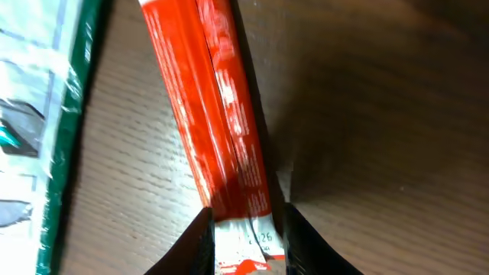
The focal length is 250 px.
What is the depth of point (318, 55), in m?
0.084
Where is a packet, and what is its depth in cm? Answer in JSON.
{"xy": [191, 25], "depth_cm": 7.7}
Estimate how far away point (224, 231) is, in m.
0.097
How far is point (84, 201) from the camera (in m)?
0.124
